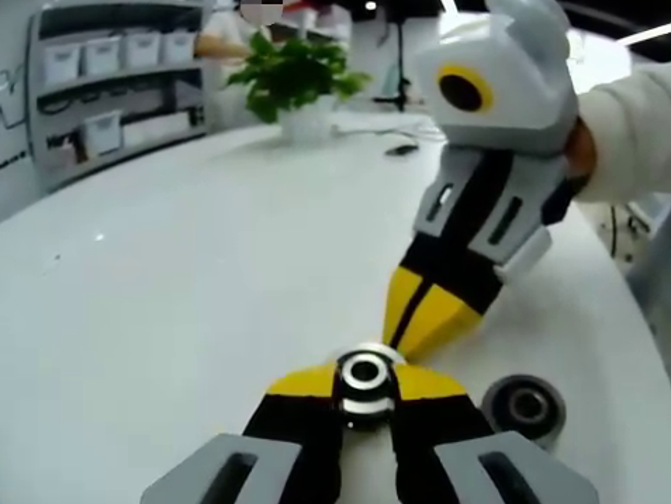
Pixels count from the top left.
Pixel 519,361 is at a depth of 14 centimetres.
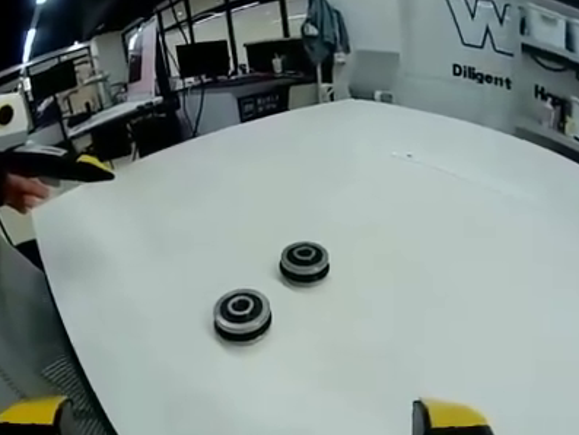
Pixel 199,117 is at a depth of 243 centimetres.
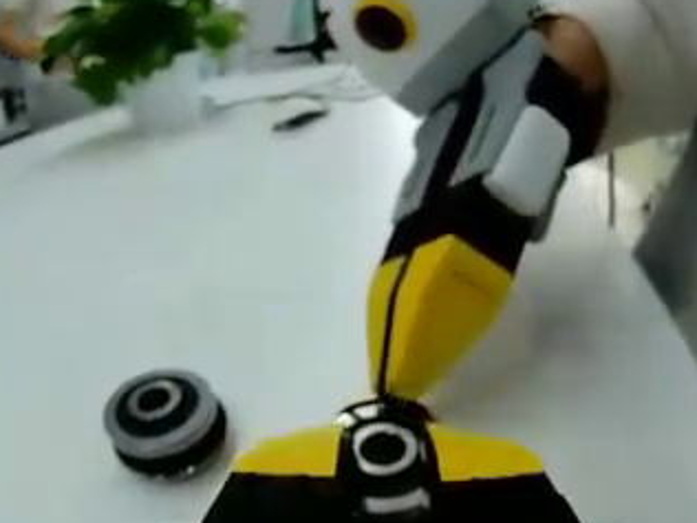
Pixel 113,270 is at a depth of 28 centimetres.
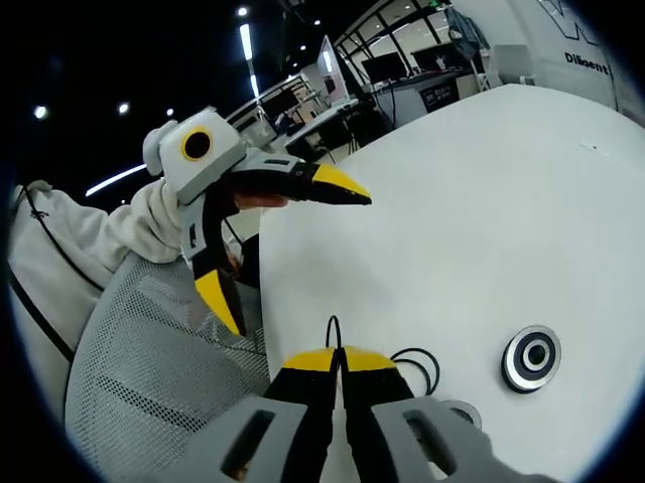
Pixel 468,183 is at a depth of 22 centimetres.
